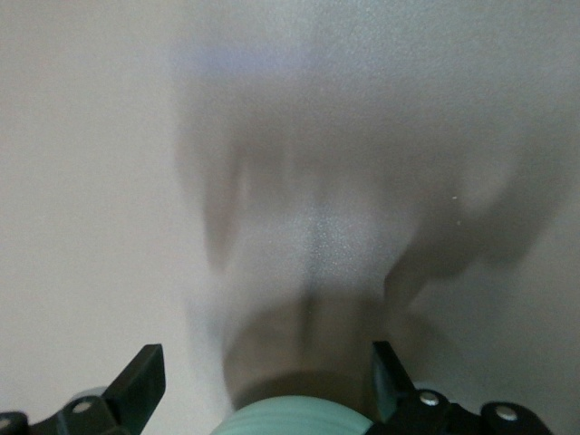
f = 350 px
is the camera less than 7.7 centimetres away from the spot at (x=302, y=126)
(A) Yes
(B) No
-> (B) No
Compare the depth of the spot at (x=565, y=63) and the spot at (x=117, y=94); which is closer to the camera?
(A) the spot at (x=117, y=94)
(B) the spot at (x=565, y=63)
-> (B) the spot at (x=565, y=63)
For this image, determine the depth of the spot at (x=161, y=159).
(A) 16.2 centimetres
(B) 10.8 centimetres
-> (A) 16.2 centimetres
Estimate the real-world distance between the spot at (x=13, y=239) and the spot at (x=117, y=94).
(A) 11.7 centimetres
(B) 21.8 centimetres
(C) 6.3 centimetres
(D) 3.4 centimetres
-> (A) 11.7 centimetres
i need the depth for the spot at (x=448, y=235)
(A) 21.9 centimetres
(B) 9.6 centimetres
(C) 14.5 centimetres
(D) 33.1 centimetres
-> (C) 14.5 centimetres
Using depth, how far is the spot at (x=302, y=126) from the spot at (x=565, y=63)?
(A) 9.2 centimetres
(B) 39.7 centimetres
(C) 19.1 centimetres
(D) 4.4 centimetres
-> (A) 9.2 centimetres
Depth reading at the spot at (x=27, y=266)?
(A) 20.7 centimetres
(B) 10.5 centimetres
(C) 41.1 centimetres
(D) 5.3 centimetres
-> (A) 20.7 centimetres
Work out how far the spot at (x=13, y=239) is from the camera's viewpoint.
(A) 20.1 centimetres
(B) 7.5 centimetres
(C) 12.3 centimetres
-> (A) 20.1 centimetres
